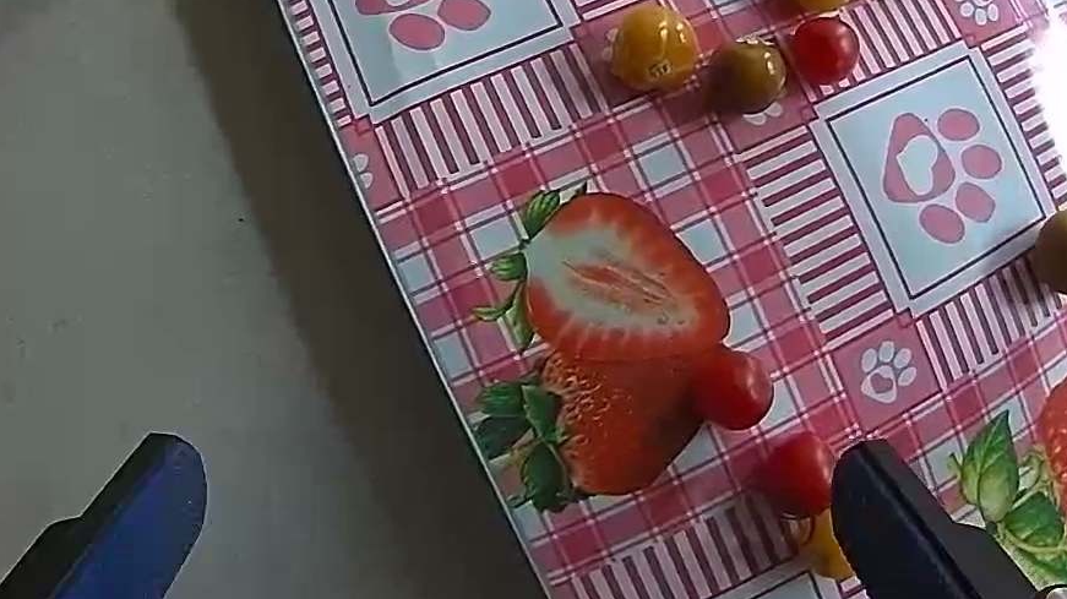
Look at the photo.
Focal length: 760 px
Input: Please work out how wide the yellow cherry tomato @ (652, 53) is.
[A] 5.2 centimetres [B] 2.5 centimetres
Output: B
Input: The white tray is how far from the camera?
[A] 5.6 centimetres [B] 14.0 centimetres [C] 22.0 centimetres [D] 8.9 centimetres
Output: C
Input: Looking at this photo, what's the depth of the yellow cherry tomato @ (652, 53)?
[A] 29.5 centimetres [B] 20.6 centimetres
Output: B
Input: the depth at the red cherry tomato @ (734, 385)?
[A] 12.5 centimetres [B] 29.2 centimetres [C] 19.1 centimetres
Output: C
